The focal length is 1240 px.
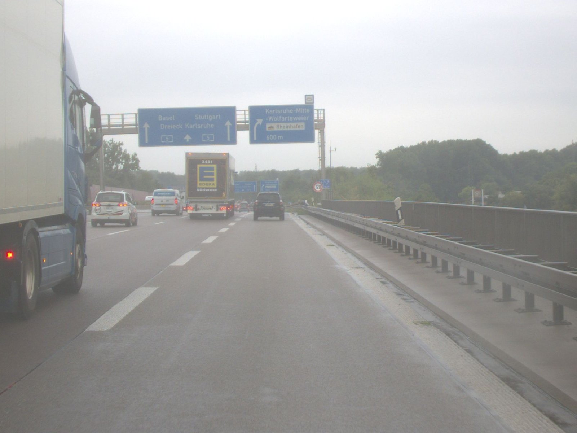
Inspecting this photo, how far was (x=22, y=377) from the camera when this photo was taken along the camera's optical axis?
9453 millimetres

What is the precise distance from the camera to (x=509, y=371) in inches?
388

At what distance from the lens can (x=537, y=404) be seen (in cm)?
834

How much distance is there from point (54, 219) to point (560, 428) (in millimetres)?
10227

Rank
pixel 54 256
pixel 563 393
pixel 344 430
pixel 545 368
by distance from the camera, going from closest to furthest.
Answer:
pixel 344 430 → pixel 563 393 → pixel 545 368 → pixel 54 256

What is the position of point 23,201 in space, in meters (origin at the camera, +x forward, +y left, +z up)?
(13.08, 2.81, 0.16)

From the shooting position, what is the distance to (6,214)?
12.2 meters

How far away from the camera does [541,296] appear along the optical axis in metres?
13.7

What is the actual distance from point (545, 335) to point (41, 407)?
494cm

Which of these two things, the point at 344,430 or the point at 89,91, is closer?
the point at 344,430

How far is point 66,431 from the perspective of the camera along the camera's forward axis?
7.46 meters

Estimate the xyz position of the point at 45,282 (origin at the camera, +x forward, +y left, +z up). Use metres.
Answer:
(14.63, 2.88, -0.78)

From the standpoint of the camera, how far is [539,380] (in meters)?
9.31

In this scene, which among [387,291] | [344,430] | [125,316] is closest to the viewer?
[344,430]

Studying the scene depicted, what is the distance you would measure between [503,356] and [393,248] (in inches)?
660

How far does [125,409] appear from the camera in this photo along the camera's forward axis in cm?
812

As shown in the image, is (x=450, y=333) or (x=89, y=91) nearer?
(x=450, y=333)

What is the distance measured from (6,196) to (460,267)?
971cm

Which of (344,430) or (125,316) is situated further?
(125,316)

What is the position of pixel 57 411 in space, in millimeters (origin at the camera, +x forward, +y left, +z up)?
(8100, 1511, -1269)

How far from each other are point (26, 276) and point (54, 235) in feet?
5.57

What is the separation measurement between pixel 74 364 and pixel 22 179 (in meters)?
3.32

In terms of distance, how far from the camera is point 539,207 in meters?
17.8
